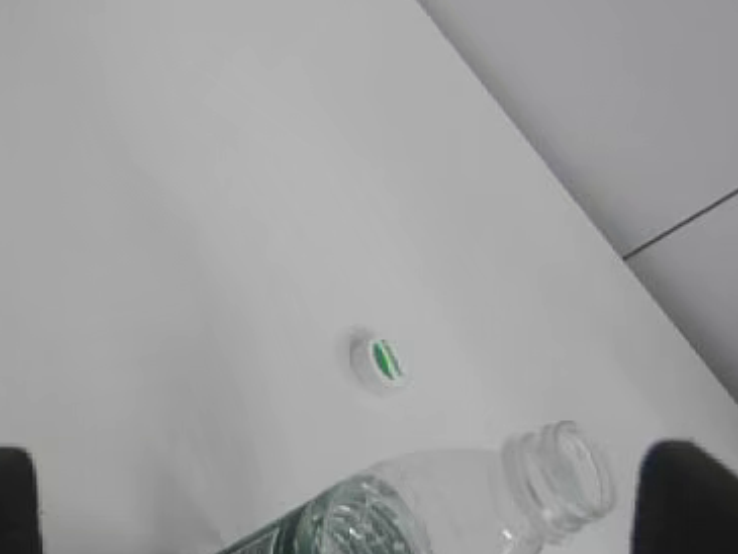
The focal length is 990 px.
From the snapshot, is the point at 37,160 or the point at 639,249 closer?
the point at 37,160

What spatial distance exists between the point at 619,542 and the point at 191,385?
1.070 ft

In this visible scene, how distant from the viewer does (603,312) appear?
806 mm

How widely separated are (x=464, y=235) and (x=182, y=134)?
0.244 metres

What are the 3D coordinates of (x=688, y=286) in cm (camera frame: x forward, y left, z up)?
(88.4, -27.6, -0.7)

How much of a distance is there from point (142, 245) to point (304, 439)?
12.4 cm

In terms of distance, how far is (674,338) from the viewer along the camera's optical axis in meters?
0.878

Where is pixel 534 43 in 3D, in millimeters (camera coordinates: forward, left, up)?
(852, -142, 200)

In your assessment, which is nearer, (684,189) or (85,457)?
(85,457)

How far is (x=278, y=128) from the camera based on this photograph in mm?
611

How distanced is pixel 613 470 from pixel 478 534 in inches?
16.20

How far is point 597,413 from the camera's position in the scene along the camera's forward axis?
71.6cm

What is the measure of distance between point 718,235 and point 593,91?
6.28 inches

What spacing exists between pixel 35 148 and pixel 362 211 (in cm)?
23.2

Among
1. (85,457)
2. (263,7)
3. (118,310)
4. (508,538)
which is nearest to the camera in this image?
(508,538)

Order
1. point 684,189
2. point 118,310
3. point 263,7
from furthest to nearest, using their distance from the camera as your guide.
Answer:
point 684,189 > point 263,7 > point 118,310

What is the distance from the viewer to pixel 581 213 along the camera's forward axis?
34.45 inches

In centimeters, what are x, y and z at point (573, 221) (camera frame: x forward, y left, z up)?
(85.3, -17.3, 4.8)

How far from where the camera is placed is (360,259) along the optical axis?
23.74 inches

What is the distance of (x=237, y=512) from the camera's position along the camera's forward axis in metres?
0.438

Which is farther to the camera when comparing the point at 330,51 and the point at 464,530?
the point at 330,51

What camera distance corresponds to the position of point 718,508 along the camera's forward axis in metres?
0.102

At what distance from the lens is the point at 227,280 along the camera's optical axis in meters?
0.509
